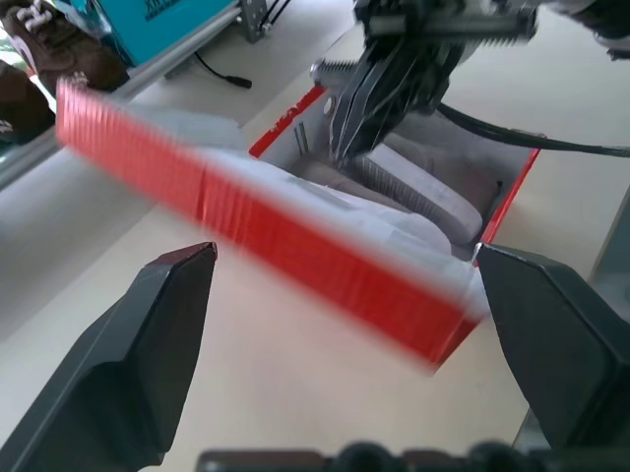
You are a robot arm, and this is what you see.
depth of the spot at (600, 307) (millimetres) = 68
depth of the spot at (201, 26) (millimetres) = 452
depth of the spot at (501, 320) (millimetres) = 91
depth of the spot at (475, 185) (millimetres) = 318
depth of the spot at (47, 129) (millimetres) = 379
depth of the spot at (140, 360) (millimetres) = 62
